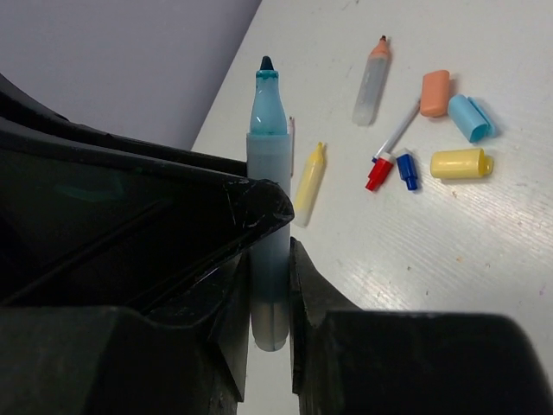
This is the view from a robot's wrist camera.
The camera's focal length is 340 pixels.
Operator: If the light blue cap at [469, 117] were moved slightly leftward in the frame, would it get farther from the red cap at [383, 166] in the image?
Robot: No.
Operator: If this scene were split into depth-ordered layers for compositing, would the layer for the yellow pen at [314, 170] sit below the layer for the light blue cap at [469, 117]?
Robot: Yes.
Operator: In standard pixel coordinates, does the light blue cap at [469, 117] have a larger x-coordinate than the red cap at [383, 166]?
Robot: Yes.
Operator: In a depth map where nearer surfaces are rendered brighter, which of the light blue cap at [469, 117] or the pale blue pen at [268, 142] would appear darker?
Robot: The light blue cap.
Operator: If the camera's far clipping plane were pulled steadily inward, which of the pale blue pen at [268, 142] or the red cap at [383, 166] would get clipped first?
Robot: The red cap.
